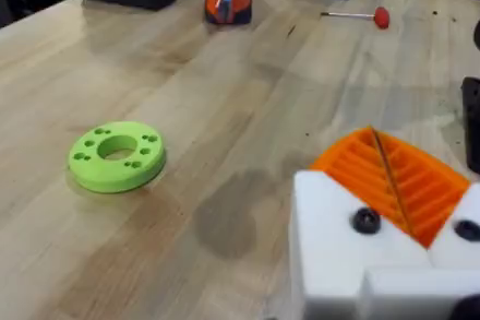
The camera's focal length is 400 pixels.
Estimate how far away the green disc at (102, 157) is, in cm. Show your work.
Real span ≈ 8.8 cm
Endpoints: (69, 157), (165, 157)
Apparent span = 165 - 69 = 96 px
Depth = focal length * real span / apparent span = 400 * 8.8 / 96 = 36.7 cm
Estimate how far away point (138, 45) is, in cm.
60.7
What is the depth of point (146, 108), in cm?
47.7
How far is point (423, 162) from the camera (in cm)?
14.5
